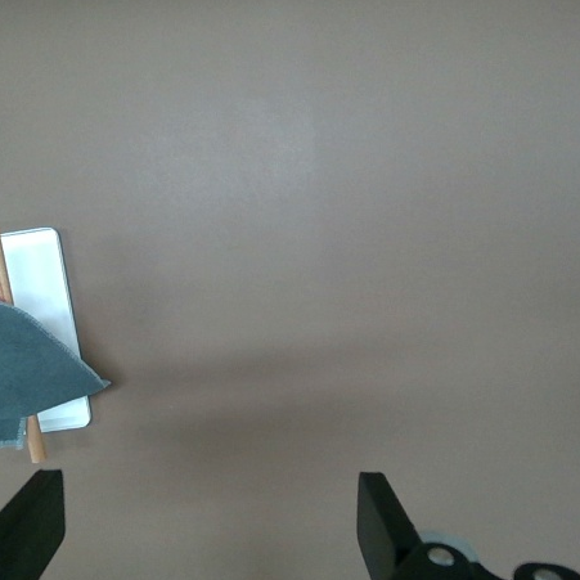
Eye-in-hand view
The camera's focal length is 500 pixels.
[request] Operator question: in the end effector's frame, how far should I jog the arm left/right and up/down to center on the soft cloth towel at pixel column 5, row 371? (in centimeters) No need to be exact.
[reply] 22 centimeters left; 4 centimeters down.
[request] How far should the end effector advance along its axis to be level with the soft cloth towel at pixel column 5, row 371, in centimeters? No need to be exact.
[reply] 31 centimeters.
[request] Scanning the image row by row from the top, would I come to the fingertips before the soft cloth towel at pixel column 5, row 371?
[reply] No.
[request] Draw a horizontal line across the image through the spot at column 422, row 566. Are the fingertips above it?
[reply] Yes.
